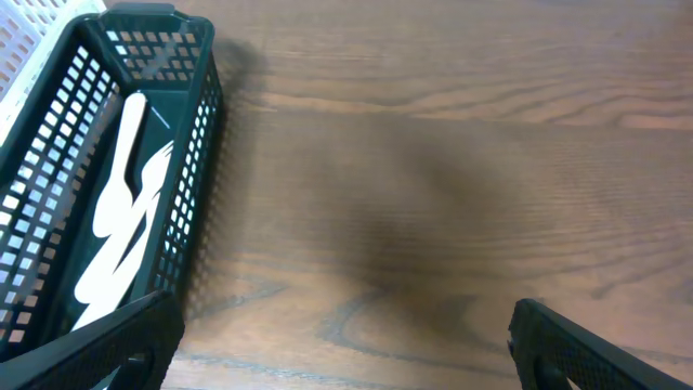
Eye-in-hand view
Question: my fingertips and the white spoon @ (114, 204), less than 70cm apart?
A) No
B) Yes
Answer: B)

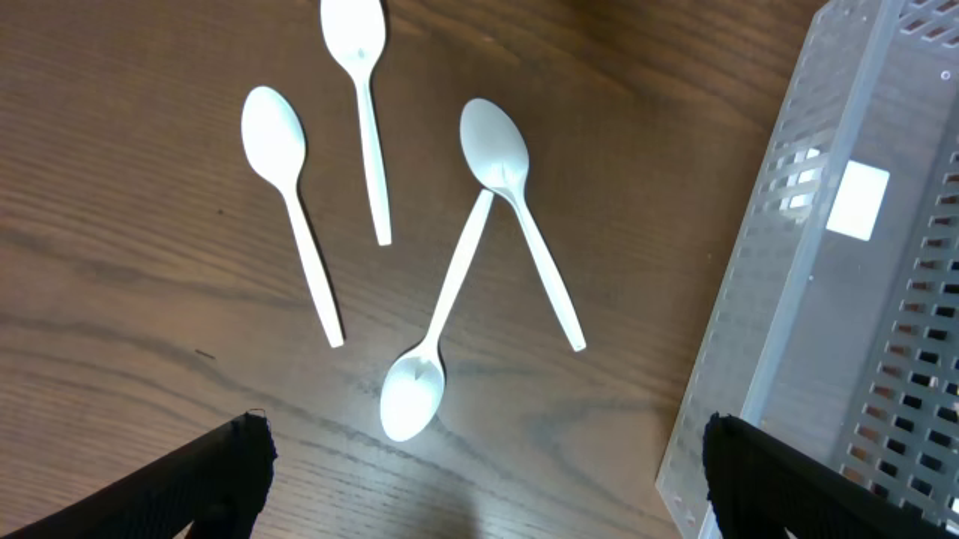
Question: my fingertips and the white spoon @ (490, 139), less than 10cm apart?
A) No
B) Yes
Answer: A)

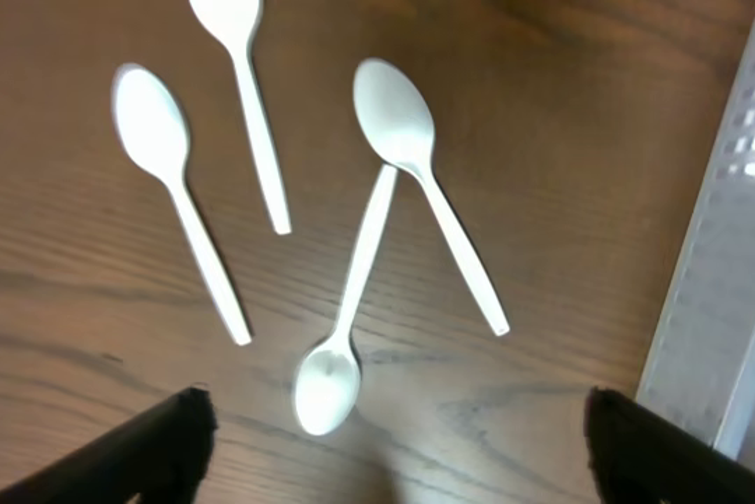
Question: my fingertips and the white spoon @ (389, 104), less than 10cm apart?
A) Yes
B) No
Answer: B)

